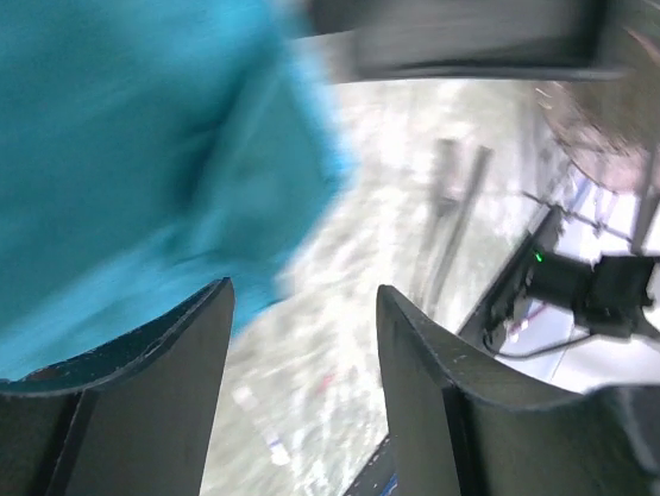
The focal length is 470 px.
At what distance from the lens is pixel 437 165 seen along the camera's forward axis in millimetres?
327

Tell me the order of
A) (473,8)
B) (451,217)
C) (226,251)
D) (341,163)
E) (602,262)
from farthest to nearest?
(602,262), (451,217), (341,163), (226,251), (473,8)

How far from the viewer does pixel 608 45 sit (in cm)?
12.9

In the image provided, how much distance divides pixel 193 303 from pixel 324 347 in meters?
0.18

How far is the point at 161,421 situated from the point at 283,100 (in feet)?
0.48

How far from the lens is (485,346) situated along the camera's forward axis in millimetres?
524

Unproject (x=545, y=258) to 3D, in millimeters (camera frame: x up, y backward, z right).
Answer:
(-12, -536, 247)

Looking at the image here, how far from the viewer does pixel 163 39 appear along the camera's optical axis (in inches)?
5.98

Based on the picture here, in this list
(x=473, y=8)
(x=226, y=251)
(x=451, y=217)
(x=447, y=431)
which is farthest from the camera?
(x=451, y=217)

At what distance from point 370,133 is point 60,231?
0.17 m

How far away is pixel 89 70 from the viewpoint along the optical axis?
0.14 m

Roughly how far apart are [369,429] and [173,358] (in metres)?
0.31

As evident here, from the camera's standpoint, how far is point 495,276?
0.50 meters

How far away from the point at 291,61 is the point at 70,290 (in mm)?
126

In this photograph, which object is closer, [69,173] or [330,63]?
[69,173]

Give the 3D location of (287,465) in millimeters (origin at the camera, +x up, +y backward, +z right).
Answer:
(-137, -294, -27)

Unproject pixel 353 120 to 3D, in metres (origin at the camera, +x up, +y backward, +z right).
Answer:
(0.067, -0.244, 0.012)

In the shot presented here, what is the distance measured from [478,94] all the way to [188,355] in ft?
1.03

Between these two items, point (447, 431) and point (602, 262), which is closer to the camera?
point (447, 431)

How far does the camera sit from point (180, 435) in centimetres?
9.9

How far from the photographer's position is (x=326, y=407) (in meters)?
0.31

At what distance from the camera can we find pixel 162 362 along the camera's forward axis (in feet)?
0.28
